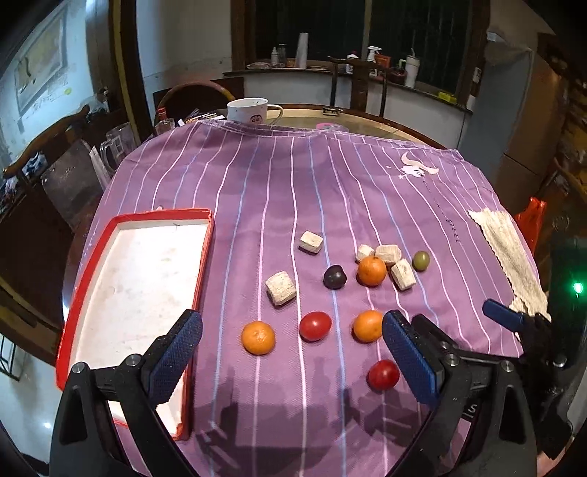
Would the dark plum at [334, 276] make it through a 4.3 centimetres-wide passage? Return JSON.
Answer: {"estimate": true}
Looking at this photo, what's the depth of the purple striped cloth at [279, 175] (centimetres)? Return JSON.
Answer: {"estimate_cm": 41.7}
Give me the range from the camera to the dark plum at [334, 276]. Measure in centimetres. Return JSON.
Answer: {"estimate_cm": 25.7}
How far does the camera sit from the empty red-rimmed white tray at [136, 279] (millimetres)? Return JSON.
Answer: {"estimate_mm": 259}
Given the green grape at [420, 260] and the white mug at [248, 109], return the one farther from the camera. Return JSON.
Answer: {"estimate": "white mug"}
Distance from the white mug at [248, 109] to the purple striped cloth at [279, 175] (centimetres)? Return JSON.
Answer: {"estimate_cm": 20.1}
